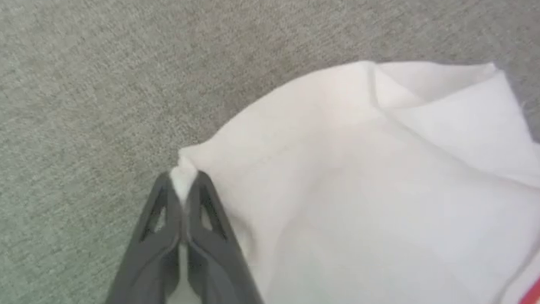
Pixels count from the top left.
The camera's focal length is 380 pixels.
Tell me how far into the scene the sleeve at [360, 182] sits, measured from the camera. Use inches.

4.7

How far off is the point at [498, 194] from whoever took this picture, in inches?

4.9

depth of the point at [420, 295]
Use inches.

4.6

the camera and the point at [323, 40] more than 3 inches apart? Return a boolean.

True

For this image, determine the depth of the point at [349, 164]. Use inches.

4.8

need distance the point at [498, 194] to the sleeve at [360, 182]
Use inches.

1.6

